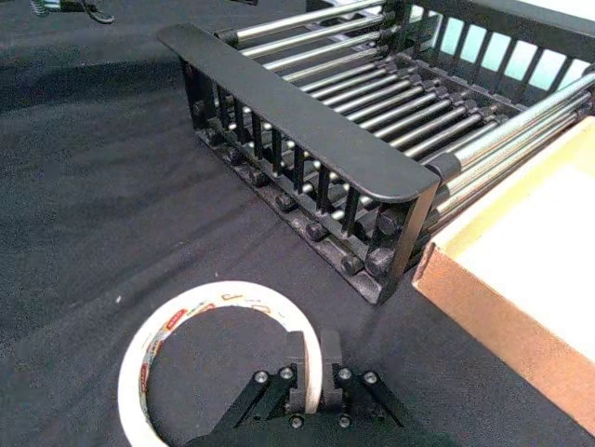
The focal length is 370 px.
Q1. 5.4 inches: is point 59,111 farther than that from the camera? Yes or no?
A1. Yes

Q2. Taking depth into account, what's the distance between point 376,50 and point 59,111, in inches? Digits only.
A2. 12.5

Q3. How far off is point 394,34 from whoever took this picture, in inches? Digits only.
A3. 15.1

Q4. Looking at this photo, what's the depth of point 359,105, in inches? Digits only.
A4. 13.1

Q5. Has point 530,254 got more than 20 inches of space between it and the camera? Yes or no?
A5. No

